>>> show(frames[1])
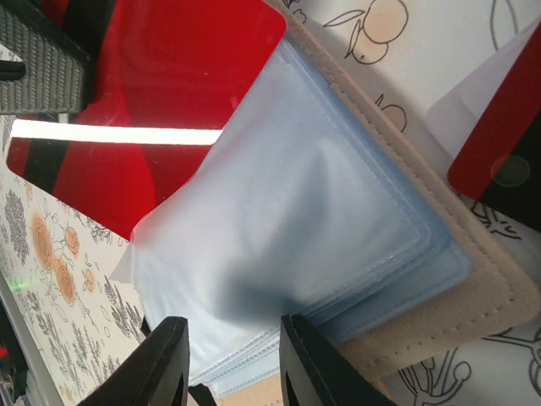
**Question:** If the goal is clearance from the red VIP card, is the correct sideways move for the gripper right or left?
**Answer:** right

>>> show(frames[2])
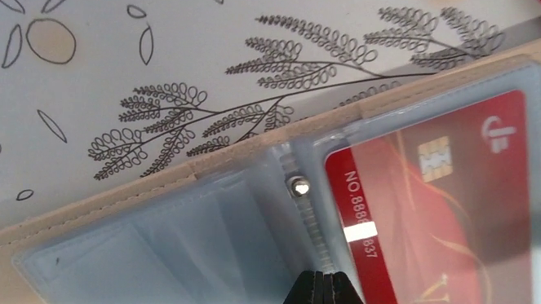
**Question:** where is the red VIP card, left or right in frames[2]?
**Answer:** right

